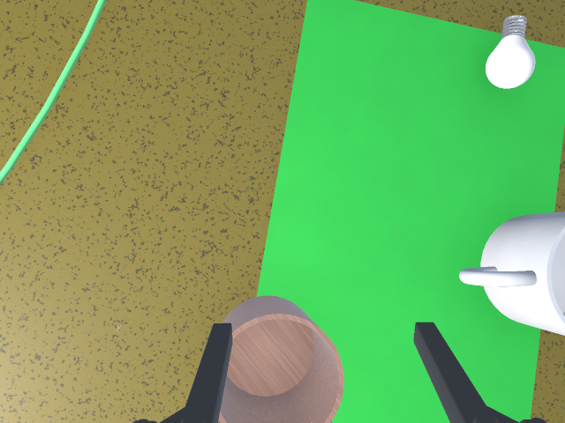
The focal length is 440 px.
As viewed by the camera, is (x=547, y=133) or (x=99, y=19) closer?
(x=99, y=19)

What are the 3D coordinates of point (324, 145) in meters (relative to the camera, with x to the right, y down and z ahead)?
(0.033, -0.052, 0.347)

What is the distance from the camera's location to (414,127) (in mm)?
356

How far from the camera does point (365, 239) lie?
1.133ft

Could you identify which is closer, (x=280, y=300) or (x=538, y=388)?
(x=280, y=300)

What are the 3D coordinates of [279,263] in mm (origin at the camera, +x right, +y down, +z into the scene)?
(-2, 39, 337)

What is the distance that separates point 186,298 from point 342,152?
0.16 meters

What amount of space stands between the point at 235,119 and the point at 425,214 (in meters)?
0.17

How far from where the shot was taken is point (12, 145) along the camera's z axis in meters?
0.32

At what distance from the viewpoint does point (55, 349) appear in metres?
0.32

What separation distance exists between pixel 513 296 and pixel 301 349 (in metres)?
0.16

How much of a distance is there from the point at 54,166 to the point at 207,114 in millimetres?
120

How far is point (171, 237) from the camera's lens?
33.2cm

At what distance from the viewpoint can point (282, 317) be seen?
251mm

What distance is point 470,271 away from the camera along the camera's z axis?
30.5cm

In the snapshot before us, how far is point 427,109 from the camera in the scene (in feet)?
1.18

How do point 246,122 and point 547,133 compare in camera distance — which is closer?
point 246,122

